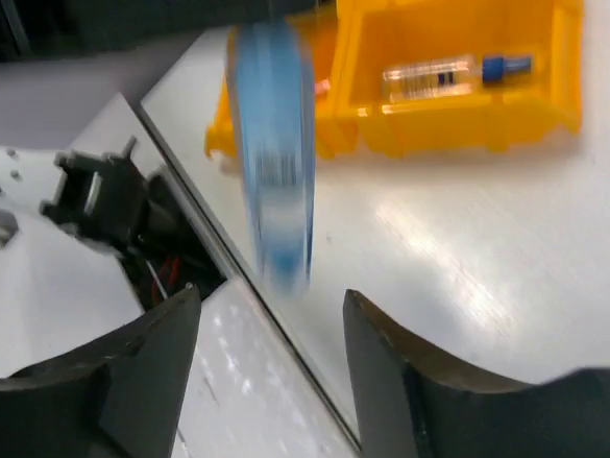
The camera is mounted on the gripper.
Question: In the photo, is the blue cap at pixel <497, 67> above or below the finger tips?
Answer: above

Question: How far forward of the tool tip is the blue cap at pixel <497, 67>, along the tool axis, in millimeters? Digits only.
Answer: 259

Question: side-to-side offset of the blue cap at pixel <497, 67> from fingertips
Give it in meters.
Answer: right 0.185

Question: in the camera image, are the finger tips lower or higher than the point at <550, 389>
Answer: higher

